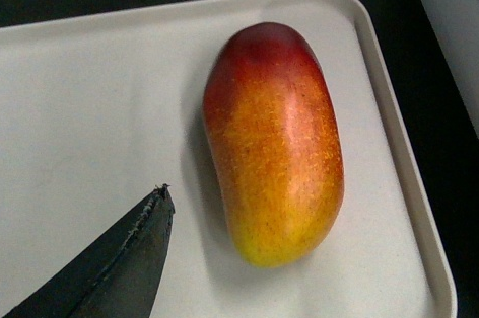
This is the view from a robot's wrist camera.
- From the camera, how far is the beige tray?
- 23.3 cm
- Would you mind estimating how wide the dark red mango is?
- 5.5 cm
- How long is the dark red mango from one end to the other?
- 10.7 cm
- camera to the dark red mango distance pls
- 16.5 cm
